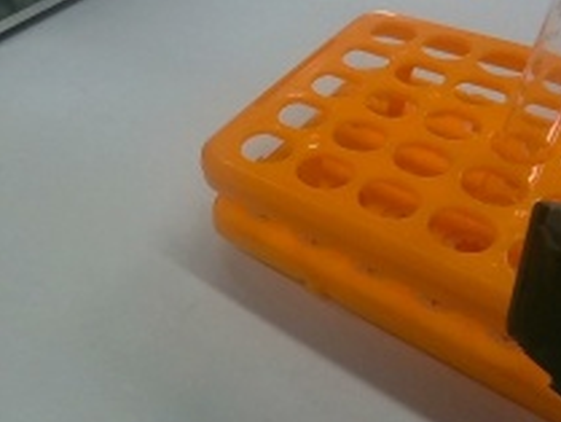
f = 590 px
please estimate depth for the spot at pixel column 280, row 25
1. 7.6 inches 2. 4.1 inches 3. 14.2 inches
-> 3
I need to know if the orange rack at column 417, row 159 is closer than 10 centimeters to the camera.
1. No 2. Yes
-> 1
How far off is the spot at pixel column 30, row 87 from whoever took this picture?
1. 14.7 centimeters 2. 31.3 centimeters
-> 2
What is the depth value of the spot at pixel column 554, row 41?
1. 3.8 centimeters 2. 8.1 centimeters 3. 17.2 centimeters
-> 3
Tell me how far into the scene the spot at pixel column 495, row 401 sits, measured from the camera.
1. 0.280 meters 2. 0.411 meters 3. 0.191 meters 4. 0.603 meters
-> 3
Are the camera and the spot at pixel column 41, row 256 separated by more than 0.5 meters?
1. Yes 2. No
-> 2
